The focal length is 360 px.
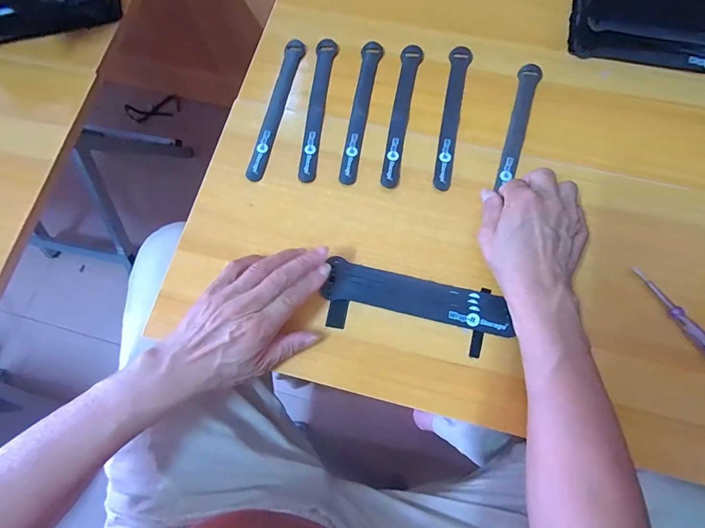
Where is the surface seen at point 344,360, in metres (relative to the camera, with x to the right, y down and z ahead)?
(-0.008, 0.095, 0.359)

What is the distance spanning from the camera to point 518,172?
0.412 metres

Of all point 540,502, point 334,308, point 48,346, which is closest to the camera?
point 540,502

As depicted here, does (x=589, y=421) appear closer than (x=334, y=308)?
Yes

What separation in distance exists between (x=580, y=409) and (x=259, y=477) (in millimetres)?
332

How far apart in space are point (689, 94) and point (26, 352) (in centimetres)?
133.8

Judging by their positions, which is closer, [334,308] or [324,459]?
[334,308]

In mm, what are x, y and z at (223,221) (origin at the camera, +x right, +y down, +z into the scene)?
(-142, -47, 402)

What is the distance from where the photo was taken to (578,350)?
0.297 m

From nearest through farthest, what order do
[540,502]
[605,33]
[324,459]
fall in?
[540,502] → [605,33] → [324,459]

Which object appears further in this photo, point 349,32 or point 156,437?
point 349,32

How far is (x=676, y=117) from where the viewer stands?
16.58 inches

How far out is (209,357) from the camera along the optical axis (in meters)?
0.317

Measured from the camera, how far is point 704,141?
0.415 m

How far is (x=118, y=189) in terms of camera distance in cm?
101.3

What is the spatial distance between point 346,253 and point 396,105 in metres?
0.198

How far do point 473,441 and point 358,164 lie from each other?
0.473 m

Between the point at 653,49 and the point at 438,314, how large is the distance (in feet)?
1.376

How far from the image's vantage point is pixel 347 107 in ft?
1.455

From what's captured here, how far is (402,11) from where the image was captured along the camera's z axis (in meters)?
0.553

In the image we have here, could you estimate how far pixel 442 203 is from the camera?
408mm

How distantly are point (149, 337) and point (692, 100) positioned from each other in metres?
0.668

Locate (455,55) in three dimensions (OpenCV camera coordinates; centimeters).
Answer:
(12.9, -26.2, 45.6)
